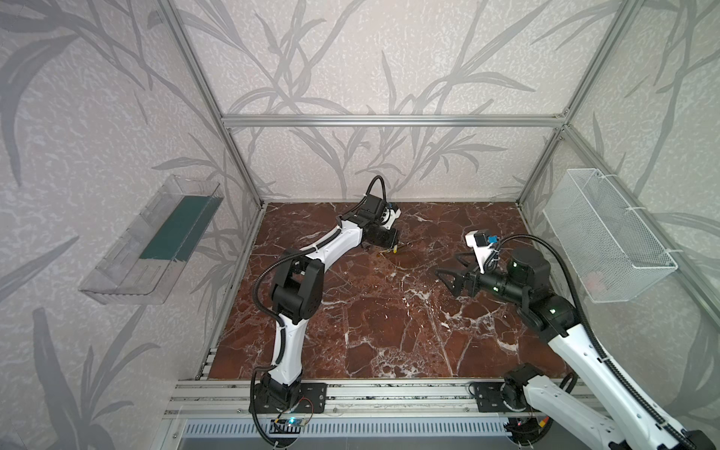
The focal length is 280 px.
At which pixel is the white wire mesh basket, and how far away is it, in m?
(612, 262), 0.784 m
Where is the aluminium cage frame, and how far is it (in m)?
(711, 298), 0.550 m
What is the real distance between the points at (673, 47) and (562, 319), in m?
0.700
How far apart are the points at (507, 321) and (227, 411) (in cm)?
85.6
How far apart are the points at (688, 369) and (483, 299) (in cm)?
47.1
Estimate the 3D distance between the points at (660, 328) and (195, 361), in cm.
127.3
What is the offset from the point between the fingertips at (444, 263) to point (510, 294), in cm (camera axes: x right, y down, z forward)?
11.0, 5.0, -11.9
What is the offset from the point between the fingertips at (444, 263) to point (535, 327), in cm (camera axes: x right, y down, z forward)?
12.2, 9.2, -19.1
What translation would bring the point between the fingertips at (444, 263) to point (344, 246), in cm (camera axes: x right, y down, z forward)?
-25.0, -4.7, -4.4
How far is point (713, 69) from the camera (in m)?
0.571
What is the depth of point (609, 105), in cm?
81.8
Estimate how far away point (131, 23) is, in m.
0.643
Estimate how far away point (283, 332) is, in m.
0.584
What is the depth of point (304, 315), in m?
0.544
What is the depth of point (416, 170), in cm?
117.1
